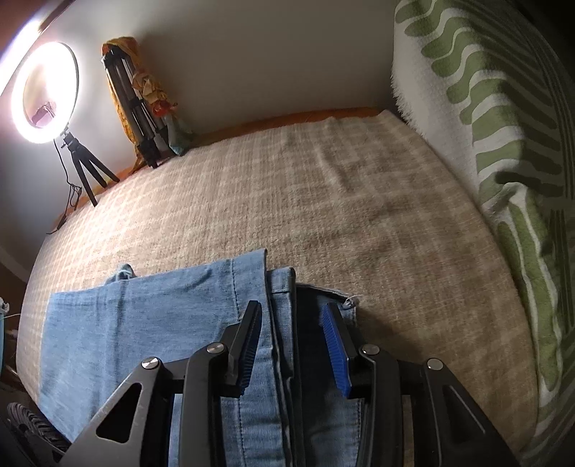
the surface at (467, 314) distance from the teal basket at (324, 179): Not in frame.
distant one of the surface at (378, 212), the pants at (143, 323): The surface at (378, 212).
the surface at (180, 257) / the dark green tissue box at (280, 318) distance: No dark green tissue box in view.
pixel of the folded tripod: (132, 107)
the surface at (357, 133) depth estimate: 337 mm.
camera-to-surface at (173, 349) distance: 152 mm.
